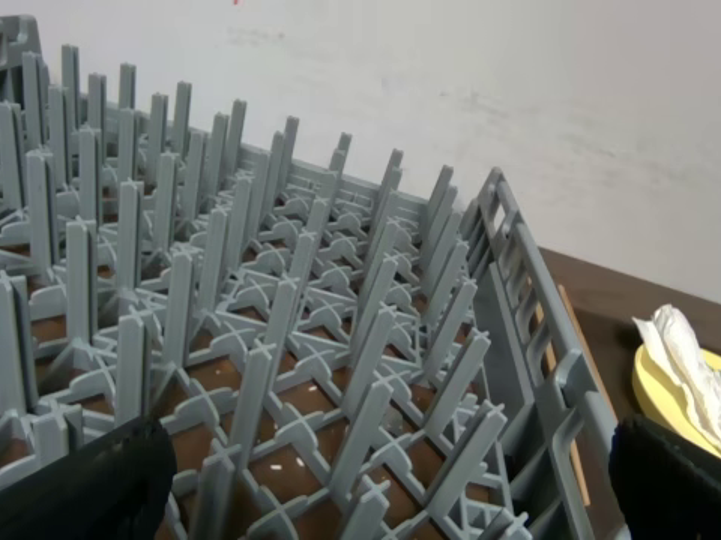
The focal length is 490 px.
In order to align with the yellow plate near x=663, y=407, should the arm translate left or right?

right

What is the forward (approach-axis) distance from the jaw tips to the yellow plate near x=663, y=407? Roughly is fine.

~10in

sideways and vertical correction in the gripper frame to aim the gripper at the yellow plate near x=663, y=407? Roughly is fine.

right by 9in; down by 8in

